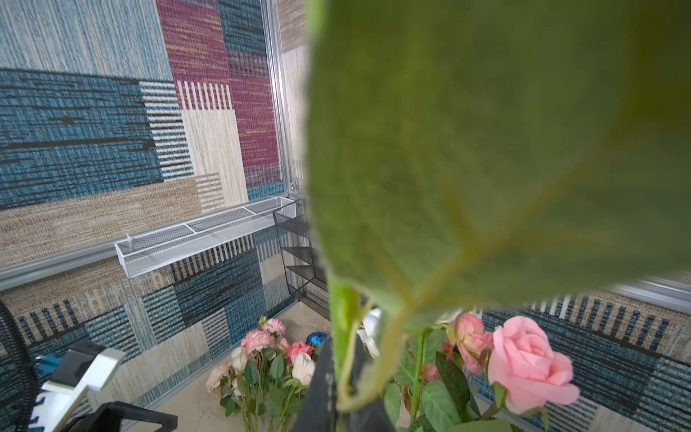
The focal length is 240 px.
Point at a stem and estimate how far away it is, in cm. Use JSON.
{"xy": [414, 414], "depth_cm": 23.6}
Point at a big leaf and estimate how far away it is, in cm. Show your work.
Position in the image: (437, 402)
Edge pixels: (425, 414), (452, 399)
Apparent span = √((452 - 425)² + (414 - 399)²) = 31 px
Physical span ≈ 2.9 cm
Depth = focal length × physical span / apparent span = 240 × 2.9 / 31 = 22.5 cm
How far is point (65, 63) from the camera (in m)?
0.450
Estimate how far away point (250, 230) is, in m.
0.706
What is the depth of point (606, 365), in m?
0.441
